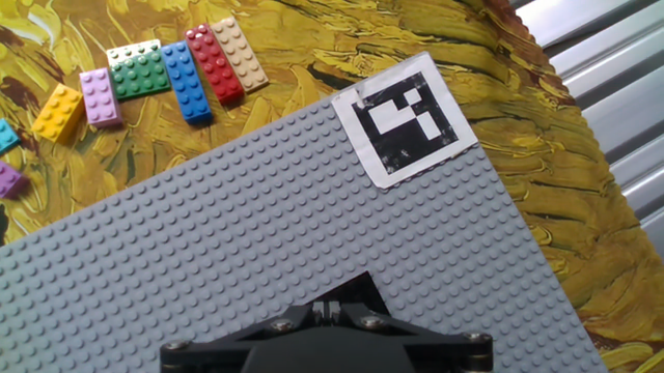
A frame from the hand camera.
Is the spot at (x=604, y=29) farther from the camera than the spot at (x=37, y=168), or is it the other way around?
the spot at (x=604, y=29)
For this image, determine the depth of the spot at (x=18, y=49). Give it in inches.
11.1 inches
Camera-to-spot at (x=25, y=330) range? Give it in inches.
10.0 inches
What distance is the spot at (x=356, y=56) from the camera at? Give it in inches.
11.6 inches
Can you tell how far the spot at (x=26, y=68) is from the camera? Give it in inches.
11.0 inches
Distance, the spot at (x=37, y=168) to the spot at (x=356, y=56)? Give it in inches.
7.8 inches
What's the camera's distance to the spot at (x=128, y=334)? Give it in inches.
10.0 inches
